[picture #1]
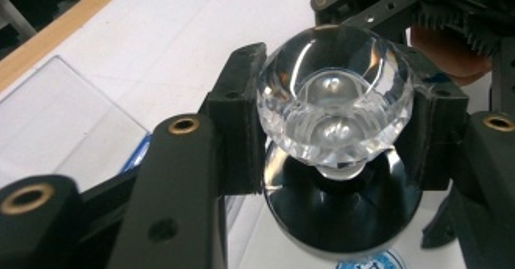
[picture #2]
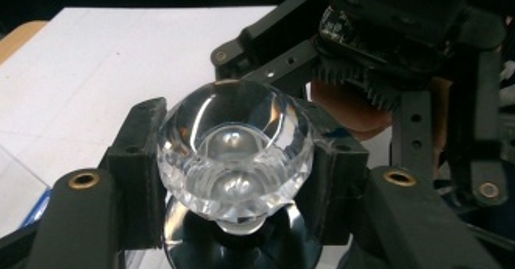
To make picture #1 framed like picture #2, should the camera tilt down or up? up
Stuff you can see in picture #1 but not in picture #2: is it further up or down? down
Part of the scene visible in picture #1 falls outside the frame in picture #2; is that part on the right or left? left
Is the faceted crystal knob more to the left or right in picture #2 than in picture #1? left
